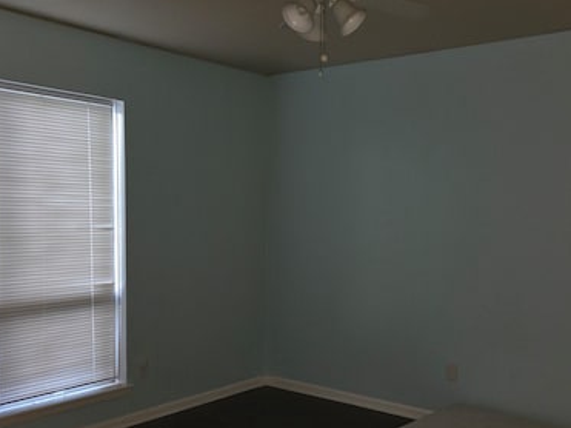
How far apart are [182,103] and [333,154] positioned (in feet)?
3.81

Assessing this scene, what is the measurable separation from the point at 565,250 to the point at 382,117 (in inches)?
63.7

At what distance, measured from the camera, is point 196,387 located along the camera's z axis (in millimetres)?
4949

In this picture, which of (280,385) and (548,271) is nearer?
(548,271)

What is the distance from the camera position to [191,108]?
16.0 ft

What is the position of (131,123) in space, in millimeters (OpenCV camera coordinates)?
(-1002, -589, 4504)

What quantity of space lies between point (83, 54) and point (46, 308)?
61.7 inches

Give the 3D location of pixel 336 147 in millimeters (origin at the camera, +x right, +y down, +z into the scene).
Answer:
(392, -509, 5030)

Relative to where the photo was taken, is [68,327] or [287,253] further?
[287,253]

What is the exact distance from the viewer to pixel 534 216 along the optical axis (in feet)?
13.0

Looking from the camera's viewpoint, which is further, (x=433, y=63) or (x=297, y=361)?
(x=297, y=361)

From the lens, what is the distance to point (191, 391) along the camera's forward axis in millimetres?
4915

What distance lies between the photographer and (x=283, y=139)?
17.7 ft

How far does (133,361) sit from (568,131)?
320 cm

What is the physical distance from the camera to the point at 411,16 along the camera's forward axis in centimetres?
286

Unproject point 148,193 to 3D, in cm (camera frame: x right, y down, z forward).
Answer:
(-92, -14, 461)

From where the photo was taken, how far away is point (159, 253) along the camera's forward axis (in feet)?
15.4

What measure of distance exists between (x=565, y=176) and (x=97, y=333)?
3.15 m

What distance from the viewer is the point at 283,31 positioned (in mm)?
3985

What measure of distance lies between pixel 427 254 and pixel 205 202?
1687 millimetres

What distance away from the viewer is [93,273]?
4.39m
